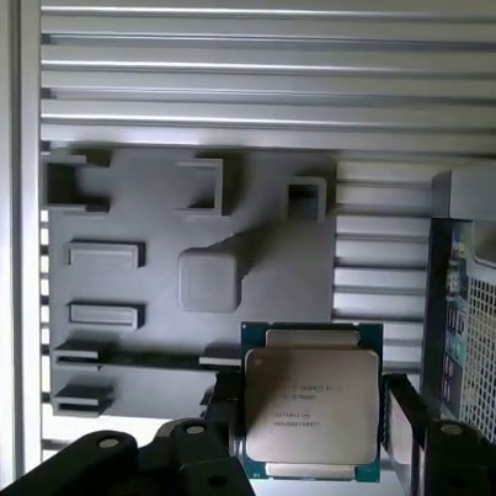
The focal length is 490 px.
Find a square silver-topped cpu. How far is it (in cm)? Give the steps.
Position in the image: (313, 398)
Opposite edges: (312, 348), (312, 463)
Apparent size = 463 - 348 = 115 px
Physical size ≈ 3.2 cm
Depth = focal length · physical size / apparent size = 490 · 3.2 / 115 = 13.6 cm
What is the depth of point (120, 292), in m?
0.362
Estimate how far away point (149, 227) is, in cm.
35.7
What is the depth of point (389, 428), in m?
0.133
